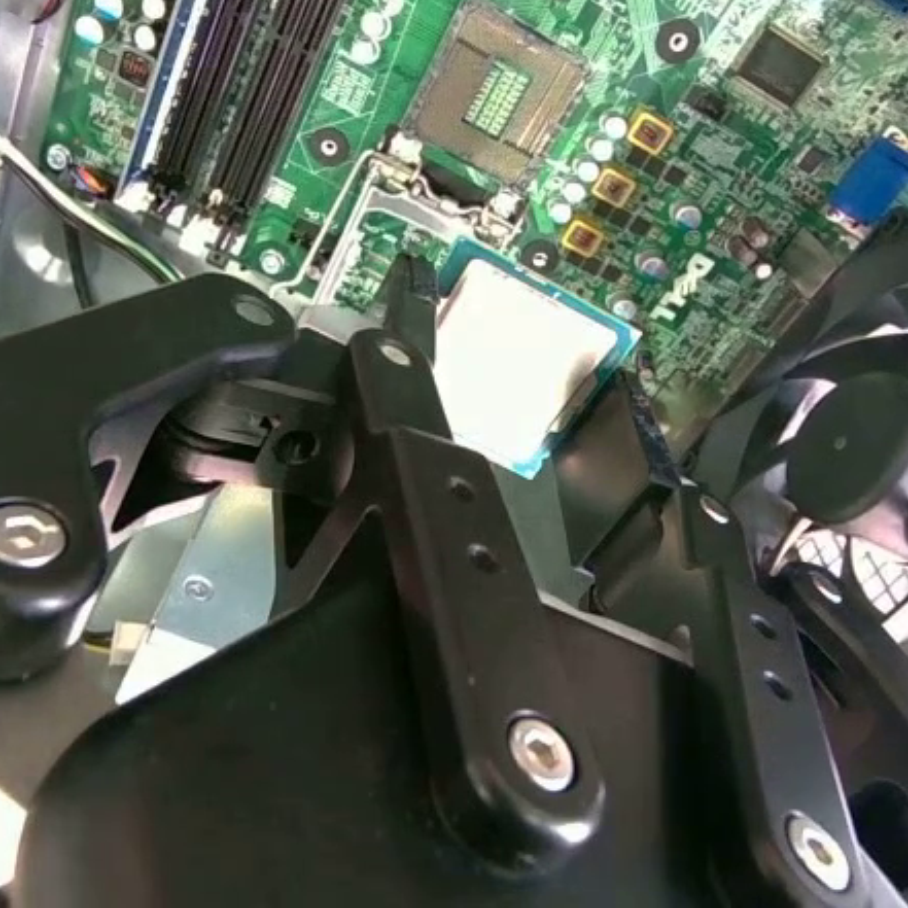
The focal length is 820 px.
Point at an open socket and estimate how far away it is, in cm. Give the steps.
Location: (503, 97)
Edges: (460, 158), (531, 30)
Span in the image = √((531 - 460)² + (158 - 30)²) = 146 px
Real span ≈ 4.1 cm
Distance from the camera = focal length × real span / span in the image = 820 × 4.1 / 146 = 23.0 cm
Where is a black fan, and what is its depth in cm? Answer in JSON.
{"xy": [882, 456], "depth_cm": 17.3}
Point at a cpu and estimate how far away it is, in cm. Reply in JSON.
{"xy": [519, 355], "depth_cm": 14.9}
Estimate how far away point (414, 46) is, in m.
0.234
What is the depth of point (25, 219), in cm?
27.6
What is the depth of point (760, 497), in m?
0.219
